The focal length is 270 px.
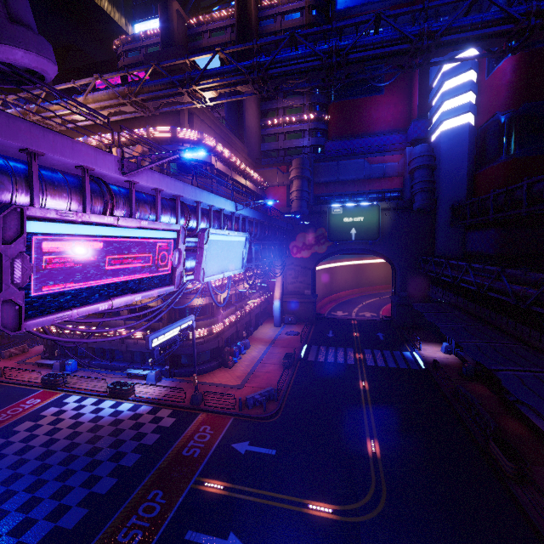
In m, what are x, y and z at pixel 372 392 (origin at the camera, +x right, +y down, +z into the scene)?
(8.67, 10.36, 23.42)

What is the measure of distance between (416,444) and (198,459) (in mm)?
13670

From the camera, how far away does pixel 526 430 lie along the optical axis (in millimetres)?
17984

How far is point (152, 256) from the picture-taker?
11141mm

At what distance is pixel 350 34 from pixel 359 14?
8.13 metres

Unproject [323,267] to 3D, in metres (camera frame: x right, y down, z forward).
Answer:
(11.18, -1.02, 59.16)

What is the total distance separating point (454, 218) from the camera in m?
36.3

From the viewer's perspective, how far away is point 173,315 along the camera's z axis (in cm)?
2611

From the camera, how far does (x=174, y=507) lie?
13.4 metres

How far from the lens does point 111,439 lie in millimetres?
18375

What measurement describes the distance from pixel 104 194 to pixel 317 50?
15578 millimetres

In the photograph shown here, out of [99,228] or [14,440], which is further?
[14,440]

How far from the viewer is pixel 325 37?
43.9 meters

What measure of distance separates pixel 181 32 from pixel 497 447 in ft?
245

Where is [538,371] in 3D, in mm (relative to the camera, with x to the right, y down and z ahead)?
(13945, 5227, 14234)

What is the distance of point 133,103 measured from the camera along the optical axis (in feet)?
71.7

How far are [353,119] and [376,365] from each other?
43.6m

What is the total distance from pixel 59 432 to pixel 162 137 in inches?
959

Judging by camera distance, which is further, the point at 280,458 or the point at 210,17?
the point at 210,17

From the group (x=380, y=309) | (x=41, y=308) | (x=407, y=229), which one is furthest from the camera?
(x=380, y=309)

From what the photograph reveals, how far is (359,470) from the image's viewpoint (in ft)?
50.4

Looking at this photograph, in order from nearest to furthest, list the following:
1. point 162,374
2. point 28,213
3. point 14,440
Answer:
point 28,213, point 14,440, point 162,374
